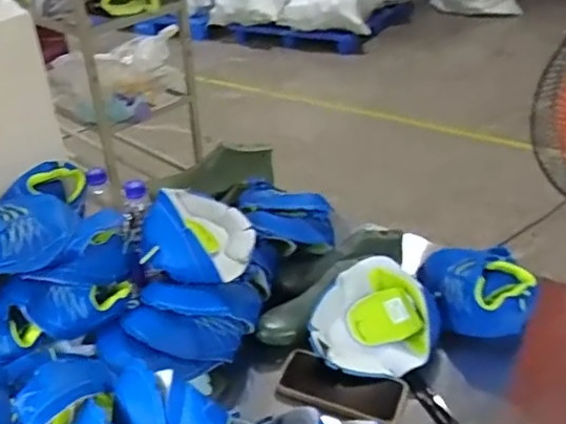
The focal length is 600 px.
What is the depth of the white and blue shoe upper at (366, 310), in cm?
83.7
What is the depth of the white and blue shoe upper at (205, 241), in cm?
86.7
